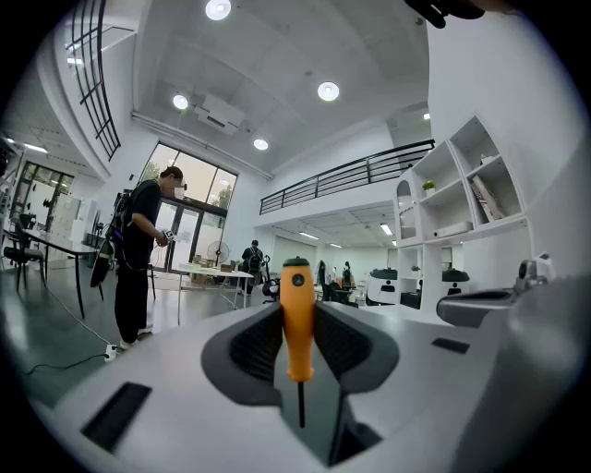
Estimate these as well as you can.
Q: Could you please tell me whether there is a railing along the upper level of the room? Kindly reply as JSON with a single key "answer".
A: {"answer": "yes"}
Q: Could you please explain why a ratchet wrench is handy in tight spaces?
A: It can turn a fastener with short back-and-forth swings, without being lifted off and repositioned each time.
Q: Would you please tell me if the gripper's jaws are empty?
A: No, they aren't.
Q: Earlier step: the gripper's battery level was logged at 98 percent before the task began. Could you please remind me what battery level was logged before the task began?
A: 98 percent.
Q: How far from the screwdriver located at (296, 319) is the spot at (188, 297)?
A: Approx. 12.3 feet.
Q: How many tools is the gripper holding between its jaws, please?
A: Just one.
